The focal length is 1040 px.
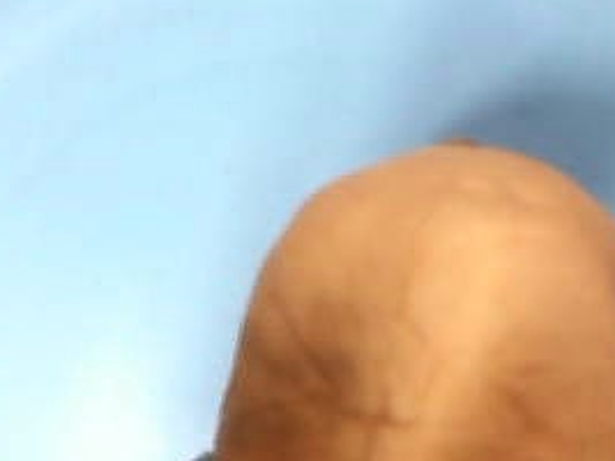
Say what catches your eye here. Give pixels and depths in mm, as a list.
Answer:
- orange-brown potato (438, 450): 98 mm

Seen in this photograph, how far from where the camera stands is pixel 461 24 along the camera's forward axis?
0.148 metres

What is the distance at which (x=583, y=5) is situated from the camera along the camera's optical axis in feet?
0.468

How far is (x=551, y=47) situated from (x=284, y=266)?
0.058 m

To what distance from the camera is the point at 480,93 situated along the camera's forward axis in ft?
0.488

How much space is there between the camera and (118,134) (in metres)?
0.159

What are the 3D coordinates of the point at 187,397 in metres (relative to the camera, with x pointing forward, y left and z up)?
(0.160, 0.018, -0.025)

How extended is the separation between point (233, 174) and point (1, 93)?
0.117 ft

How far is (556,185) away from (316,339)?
32 mm

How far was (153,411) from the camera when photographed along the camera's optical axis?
16.1cm

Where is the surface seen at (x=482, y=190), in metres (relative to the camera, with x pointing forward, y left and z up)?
(0.108, -0.018, 0.004)

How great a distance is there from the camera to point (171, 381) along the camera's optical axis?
6.30 inches

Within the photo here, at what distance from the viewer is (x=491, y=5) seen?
0.146 meters

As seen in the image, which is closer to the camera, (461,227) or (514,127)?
(461,227)

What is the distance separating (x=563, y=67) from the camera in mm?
146

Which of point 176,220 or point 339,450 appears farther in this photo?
point 176,220
